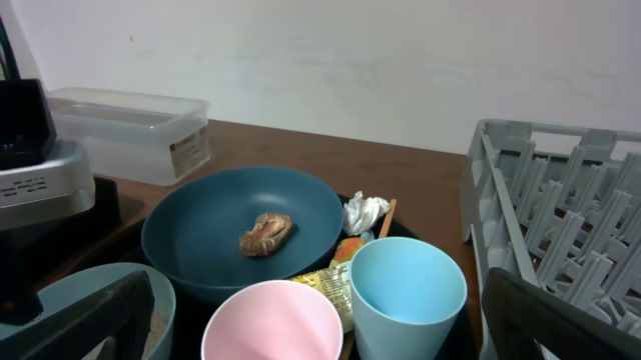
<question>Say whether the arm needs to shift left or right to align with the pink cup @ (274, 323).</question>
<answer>left</answer>
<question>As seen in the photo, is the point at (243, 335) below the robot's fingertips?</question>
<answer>yes</answer>
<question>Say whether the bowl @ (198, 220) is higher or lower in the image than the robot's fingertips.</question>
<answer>higher</answer>
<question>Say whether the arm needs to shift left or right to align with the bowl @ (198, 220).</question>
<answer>left</answer>
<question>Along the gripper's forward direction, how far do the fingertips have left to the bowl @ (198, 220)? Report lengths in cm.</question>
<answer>25.4</answer>
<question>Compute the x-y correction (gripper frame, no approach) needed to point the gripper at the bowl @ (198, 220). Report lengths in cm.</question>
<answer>left 14.2, then down 13.3</answer>
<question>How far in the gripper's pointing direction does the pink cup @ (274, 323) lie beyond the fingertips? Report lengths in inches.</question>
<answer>3.3</answer>
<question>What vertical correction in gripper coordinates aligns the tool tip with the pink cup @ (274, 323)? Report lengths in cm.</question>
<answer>down 10.5</answer>
